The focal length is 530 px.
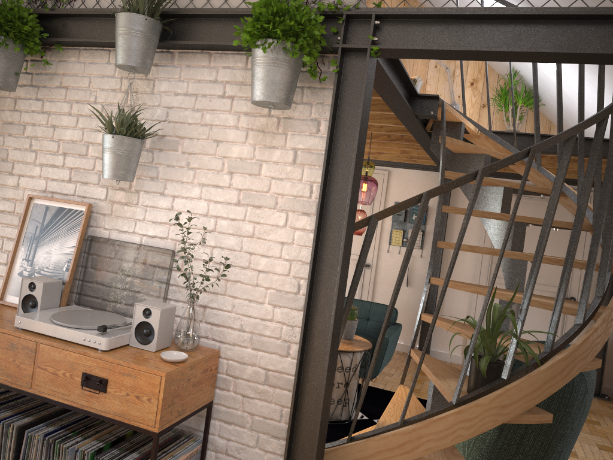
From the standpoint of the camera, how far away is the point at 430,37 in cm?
217

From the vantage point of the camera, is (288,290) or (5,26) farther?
(5,26)

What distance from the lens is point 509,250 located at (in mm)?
3384

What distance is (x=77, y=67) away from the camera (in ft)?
9.26

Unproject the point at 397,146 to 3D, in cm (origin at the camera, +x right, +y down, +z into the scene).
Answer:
(91, -61, 529)

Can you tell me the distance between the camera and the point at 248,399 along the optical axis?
94.6 inches

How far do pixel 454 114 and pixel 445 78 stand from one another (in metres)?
3.35

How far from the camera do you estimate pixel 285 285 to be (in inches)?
93.3

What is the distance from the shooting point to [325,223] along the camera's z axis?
228cm

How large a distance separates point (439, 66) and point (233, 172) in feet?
16.6

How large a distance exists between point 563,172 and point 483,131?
191 cm

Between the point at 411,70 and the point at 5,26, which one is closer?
the point at 5,26

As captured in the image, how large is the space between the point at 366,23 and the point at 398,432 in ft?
5.77

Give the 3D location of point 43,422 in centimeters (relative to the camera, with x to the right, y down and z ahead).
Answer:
(-119, 97, 240)

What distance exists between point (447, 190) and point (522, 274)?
112 centimetres

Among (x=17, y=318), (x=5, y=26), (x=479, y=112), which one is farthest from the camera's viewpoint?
(x=479, y=112)

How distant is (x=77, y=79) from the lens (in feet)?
9.24

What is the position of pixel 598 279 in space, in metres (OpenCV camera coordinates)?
(1.50, 0.37, 2.72)

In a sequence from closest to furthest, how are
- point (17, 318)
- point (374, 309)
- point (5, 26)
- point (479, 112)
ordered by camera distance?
point (17, 318)
point (5, 26)
point (374, 309)
point (479, 112)

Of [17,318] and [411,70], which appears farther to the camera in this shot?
[411,70]

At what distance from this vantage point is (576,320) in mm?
2564

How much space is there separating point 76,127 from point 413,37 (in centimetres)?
179

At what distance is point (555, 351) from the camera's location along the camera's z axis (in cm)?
244
